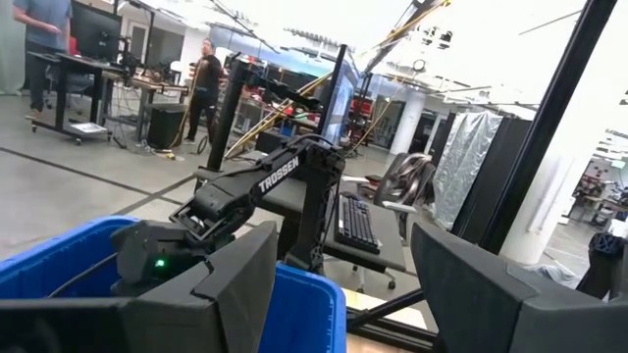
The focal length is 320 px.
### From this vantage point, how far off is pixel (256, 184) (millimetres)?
Approx. 467 mm.

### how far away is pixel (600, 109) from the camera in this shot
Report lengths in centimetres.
Approx. 331 cm.

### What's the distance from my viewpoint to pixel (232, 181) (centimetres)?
Approx. 46 cm.

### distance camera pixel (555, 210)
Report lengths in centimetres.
Approx. 353 cm.

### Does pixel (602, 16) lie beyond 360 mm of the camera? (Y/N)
Y.

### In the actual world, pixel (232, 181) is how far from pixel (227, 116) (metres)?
Approx. 0.65 m.

